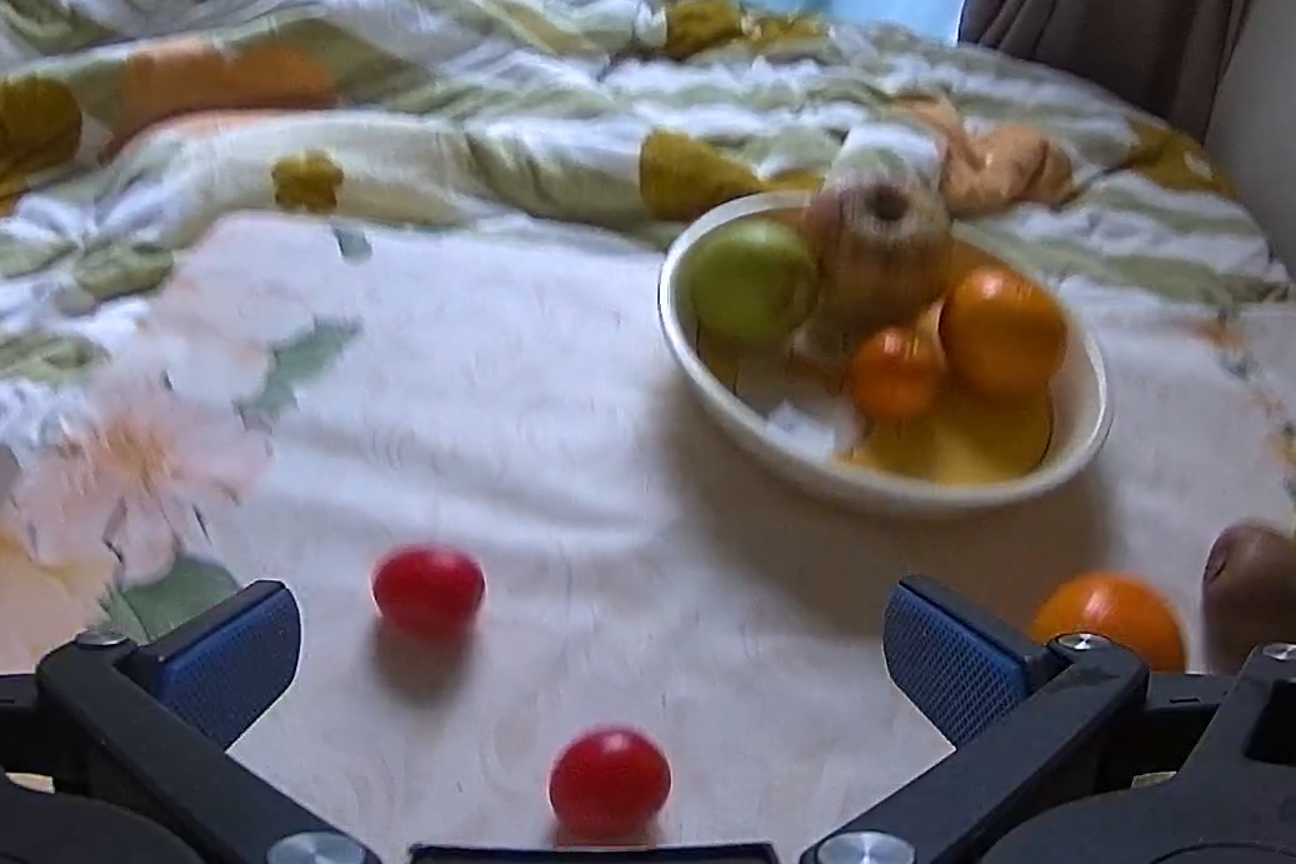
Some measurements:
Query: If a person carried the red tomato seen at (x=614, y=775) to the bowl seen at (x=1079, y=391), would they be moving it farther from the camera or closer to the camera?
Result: farther
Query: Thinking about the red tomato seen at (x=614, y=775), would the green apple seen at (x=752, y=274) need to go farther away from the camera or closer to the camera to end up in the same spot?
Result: closer
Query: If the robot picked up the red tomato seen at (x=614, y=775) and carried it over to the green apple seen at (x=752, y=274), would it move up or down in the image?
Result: up
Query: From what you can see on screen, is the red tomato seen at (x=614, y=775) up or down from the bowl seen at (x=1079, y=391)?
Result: down
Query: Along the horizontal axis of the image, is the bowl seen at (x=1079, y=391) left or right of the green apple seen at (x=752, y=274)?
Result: right
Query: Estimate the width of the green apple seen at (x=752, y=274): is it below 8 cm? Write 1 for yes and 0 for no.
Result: 1
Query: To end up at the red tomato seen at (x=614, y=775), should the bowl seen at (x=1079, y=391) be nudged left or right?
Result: left
